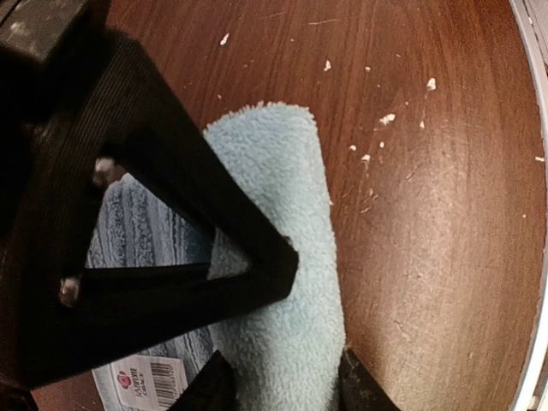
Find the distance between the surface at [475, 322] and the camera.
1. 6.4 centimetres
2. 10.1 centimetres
2
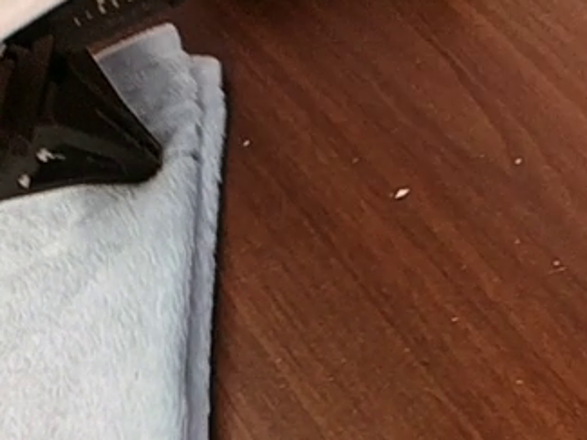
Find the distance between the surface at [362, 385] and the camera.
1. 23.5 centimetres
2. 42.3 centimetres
1
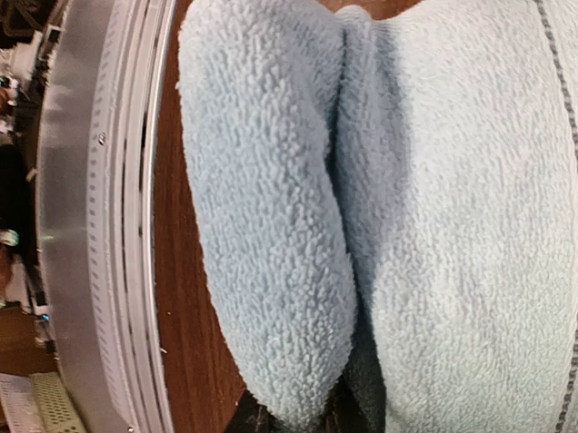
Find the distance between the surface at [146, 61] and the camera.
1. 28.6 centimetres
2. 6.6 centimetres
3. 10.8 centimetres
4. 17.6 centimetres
4
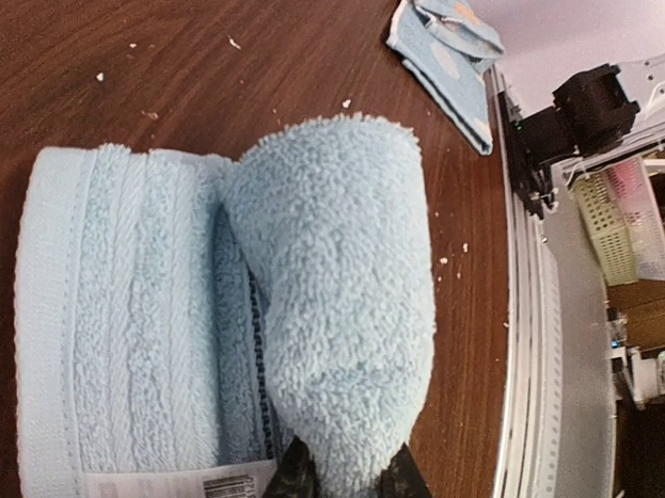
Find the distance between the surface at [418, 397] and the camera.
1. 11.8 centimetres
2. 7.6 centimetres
2
